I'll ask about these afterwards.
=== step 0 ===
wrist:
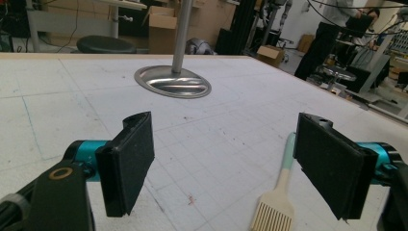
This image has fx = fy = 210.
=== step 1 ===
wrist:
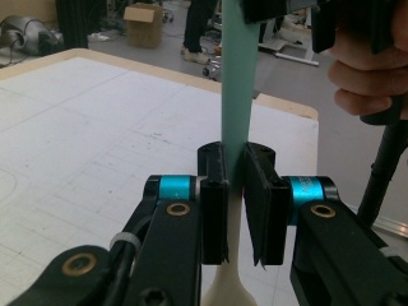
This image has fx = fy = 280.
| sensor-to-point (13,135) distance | 33.2 centimeters |
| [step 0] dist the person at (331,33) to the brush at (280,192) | 269.3 centimeters |
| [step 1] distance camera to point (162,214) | 6.6 centimeters |
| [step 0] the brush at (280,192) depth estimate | 21.5 centimeters |
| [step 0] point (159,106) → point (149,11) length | 238.0 centimeters |
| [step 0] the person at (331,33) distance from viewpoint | 232.1 centimeters |
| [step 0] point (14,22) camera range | 168.9 centimeters |
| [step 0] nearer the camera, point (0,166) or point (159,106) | Point (0,166) |
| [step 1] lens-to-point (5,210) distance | 24.3 centimeters |
